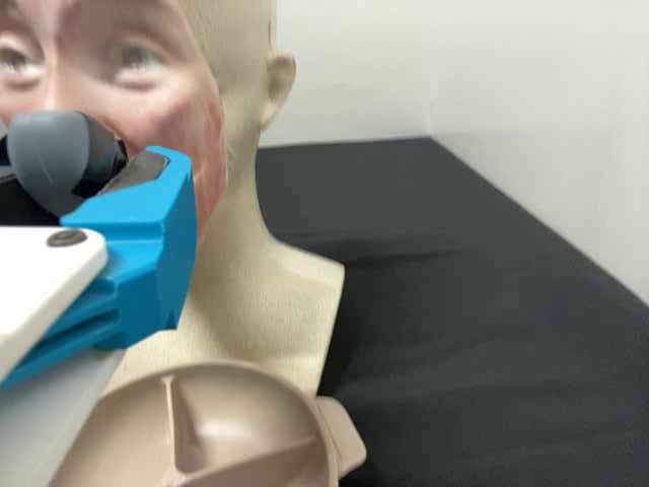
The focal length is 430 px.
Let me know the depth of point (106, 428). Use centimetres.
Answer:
28.2cm
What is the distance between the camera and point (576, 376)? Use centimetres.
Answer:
34.1cm
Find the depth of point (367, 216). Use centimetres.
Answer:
60.9cm
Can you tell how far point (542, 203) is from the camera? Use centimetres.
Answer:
56.7cm
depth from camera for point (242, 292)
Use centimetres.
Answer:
32.2cm
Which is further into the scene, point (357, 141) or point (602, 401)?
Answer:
Point (357, 141)
